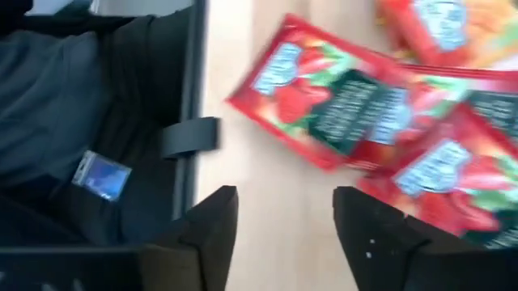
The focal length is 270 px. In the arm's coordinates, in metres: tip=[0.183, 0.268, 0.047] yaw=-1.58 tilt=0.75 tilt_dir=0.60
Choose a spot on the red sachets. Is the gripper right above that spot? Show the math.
Red sachets: at (324, 89)
Where the gripper would land: (322, 198)
Offset right in the image ≈ 0.010 m
Offset up in the image ≈ 0.058 m
Image right, in the arm's axes = (cos(yaw), sin(yaw)) = (cos(-1.58), sin(-1.58)) = (-0.009, -1.000)
Image up, in the arm's axes = (-sin(yaw), cos(yaw)) = (1.000, -0.009)
Move = offset right * image right + offset up * image up = 0.010 * (-0.009, -1.000) + 0.058 * (1.000, -0.009) = (0.058, -0.011) m
New position = tip + move = (0.183, 0.268) + (0.058, -0.011) = (0.241, 0.257) m
Length of the move = sqrt(0.058^2 + (-0.011)^2) = 0.059 m
Lined up (within 0.02 m)? 0.059 >= 0.02, so no
